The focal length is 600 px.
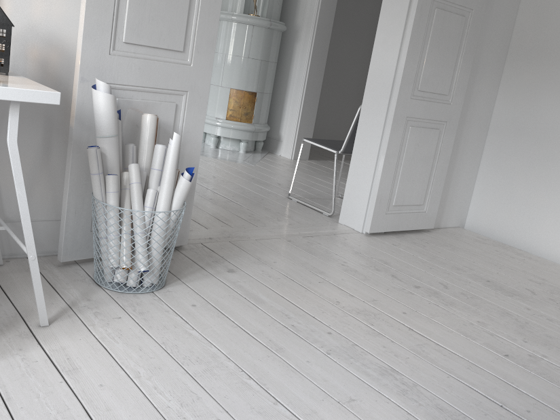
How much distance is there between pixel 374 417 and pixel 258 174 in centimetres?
355

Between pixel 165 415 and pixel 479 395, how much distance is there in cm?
107

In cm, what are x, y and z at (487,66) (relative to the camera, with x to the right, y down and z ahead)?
(144, -100, 416)

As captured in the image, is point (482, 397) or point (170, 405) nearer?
point (170, 405)

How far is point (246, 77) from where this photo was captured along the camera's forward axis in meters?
5.88

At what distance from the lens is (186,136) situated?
277 centimetres

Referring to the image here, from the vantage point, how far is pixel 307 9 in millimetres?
6016

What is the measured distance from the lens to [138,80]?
2.50 m

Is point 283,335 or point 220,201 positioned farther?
point 220,201

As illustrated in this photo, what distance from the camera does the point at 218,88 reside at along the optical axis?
595 cm

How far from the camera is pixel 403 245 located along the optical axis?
3748 millimetres

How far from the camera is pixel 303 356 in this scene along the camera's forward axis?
6.90 ft

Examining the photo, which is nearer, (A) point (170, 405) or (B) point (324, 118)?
(A) point (170, 405)

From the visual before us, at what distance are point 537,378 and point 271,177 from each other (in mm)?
3210

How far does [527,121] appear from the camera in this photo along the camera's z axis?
4.16m

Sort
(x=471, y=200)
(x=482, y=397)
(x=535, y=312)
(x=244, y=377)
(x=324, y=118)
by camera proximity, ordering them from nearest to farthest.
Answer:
(x=244, y=377) → (x=482, y=397) → (x=535, y=312) → (x=471, y=200) → (x=324, y=118)

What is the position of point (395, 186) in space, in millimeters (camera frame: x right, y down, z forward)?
(734, -147, 3831)

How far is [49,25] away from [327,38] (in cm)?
413

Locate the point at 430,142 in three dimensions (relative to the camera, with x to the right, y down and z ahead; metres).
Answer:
(0.97, -0.44, 3.91)

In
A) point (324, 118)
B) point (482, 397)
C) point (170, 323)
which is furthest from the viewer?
point (324, 118)

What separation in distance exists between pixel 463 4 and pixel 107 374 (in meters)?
3.09

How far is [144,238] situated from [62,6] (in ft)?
3.16

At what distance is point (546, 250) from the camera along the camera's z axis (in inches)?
161
